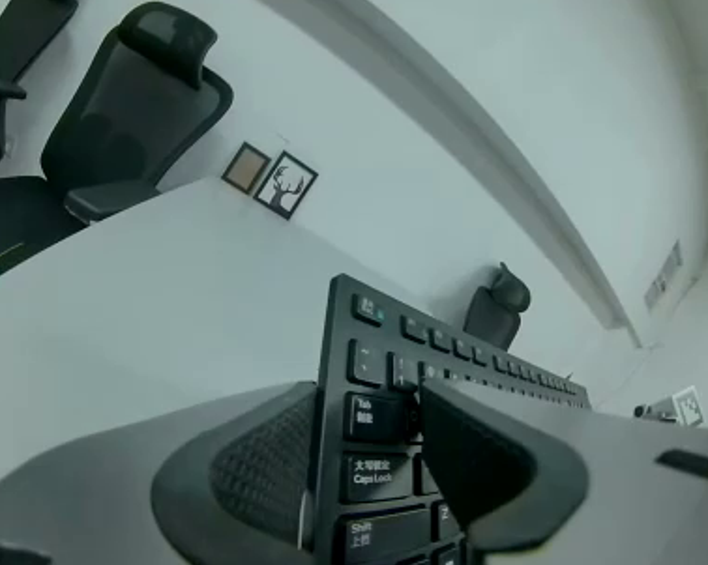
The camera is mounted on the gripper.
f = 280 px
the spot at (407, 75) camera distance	52.9 centimetres
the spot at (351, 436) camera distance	9.3 centimetres
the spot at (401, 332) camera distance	12.0 centimetres
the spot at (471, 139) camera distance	60.8 centimetres
